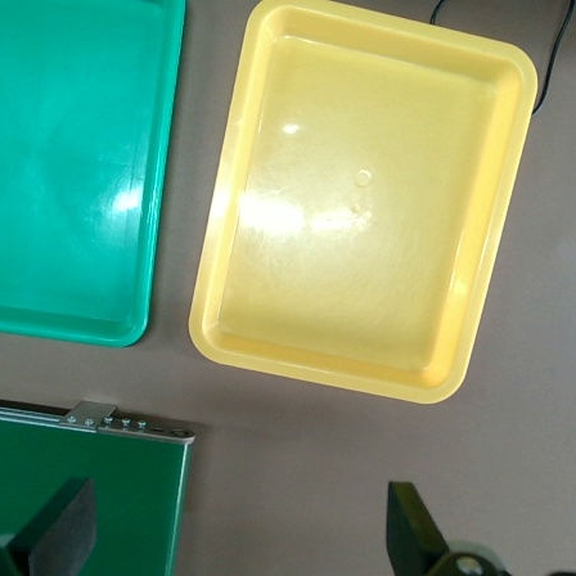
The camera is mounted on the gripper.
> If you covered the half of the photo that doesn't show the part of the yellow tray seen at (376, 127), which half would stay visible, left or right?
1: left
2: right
2
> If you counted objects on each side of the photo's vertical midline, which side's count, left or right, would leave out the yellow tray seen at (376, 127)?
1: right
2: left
2
